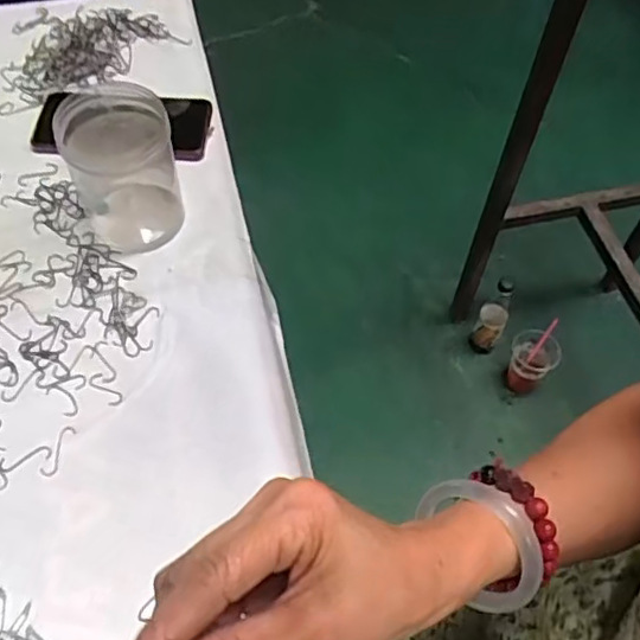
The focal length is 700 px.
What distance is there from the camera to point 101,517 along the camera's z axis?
1.632 ft

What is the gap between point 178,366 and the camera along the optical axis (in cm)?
56.4

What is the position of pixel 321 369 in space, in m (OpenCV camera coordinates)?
(0.004, 0.102, 1.428)

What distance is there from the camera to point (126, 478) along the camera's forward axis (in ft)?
1.695

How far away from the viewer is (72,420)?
1.760ft

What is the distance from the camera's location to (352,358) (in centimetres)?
144.8

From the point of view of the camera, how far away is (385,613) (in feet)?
0.814

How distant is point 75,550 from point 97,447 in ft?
0.258

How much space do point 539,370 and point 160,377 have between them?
1.060 m

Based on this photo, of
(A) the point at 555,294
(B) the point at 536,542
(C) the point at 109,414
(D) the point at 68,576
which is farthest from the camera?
(A) the point at 555,294

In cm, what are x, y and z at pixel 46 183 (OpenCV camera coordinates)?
(-25.9, -12.9, 66.5)

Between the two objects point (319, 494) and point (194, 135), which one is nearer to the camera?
point (319, 494)

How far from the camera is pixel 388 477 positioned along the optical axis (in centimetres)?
138.7

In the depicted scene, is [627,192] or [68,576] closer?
[68,576]

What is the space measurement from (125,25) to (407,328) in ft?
2.882

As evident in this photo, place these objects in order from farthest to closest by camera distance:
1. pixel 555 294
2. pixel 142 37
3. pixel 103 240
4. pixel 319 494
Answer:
1. pixel 555 294
2. pixel 142 37
3. pixel 103 240
4. pixel 319 494

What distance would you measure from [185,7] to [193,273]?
0.377 meters

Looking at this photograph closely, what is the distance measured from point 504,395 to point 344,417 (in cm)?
35.9

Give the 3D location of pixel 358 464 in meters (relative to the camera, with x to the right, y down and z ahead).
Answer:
(0.077, 0.290, 1.389)

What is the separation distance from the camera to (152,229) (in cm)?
66.2

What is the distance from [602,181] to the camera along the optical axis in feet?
7.662

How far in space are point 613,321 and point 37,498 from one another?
145.2cm

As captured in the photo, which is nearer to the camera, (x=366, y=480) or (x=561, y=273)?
(x=366, y=480)
